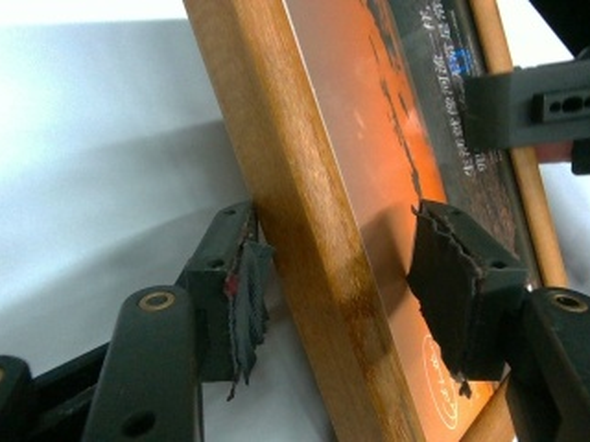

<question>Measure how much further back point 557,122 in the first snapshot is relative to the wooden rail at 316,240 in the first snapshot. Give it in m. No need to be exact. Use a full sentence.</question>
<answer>With the wooden rail at 316,240 in the first snapshot set to zero depth, point 557,122 in the first snapshot sits at 0.05m.</answer>
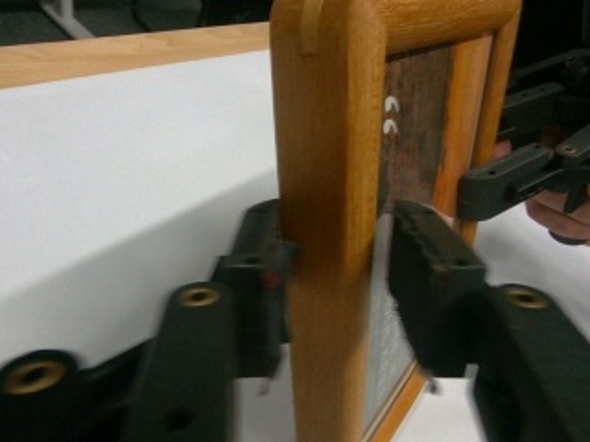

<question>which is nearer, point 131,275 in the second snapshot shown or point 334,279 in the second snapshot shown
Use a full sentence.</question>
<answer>Out of point 131,275 in the second snapshot shown and point 334,279 in the second snapshot shown, closest to the camera is point 334,279 in the second snapshot shown.</answer>
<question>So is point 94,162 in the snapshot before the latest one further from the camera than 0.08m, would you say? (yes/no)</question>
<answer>Yes.</answer>
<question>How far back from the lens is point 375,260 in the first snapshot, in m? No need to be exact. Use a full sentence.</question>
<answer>Point 375,260 in the first snapshot has a depth from the camera of 0.09m.</answer>
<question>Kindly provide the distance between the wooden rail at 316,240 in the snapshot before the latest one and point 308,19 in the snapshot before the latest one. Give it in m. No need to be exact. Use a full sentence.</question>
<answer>Measured in 3D, the distance from the wooden rail at 316,240 in the snapshot before the latest one to point 308,19 in the snapshot before the latest one is 0.05m.</answer>
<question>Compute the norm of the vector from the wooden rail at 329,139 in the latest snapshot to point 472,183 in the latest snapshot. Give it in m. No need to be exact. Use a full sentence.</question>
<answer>The vector from the wooden rail at 329,139 in the latest snapshot to point 472,183 in the latest snapshot has a length of 0.10m.</answer>
